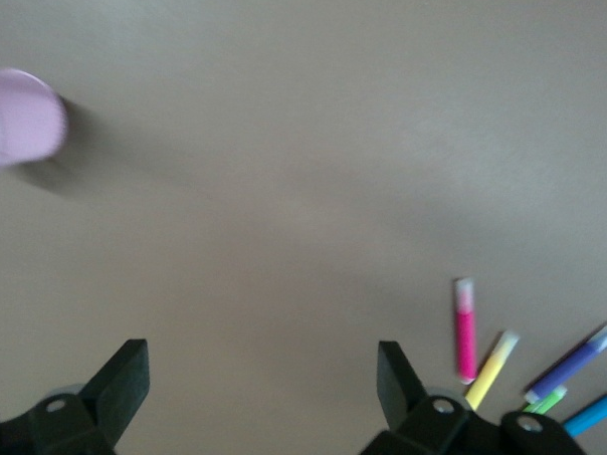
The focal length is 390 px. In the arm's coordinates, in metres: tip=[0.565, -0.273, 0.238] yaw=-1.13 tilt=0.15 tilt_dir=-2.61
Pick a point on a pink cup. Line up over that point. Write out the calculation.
Pink cup: pixel (8, 124)
Going straight down, the gripper lands at: (274, 223)
Error right in the picture ≈ -0.193 m
Error up in the picture ≈ 0.104 m
Picture right, in the arm's axes = (cos(yaw), sin(yaw)) = (cos(-1.13), sin(-1.13)) = (0.427, -0.904)
Picture up, in the arm's axes = (-sin(yaw), cos(yaw)) = (0.904, 0.427)
Move = error right × picture right + error up × picture up = -0.193 × (0.427, -0.904) + 0.104 × (0.904, 0.427) = (0.012, 0.219) m
New position = tip + move = (0.565, -0.273) + (0.012, 0.219) = (0.577, -0.054) m
Length of the move = √(0.012² + 0.219²) = 0.219 m
Already lined up (within 0.02 m)? 0.219 ≥ 0.02, so no
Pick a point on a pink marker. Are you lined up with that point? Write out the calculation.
Pink marker: pixel (463, 330)
Going straight down, the gripper lands at: (274, 223)
Error right in the picture ≈ 0.208 m
Error up in the picture ≈ -0.131 m
Picture right, in the arm's axes = (cos(yaw), sin(yaw)) = (cos(-1.13), sin(-1.13)) = (0.427, -0.904)
Picture up, in the arm's axes = (-sin(yaw), cos(yaw)) = (0.904, 0.427)
Move = error right × picture right + error up × picture up = 0.208 × (0.427, -0.904) + (-0.131) × (0.904, 0.427) = (-0.030, -0.244) m
New position = tip + move = (0.565, -0.273) + (-0.030, -0.244) = (0.535, -0.517) m
Length of the move = √((-0.030)² + (-0.244)²) = 0.246 m
Lined up (within 0.02 m)? 0.246 ≥ 0.02, so no
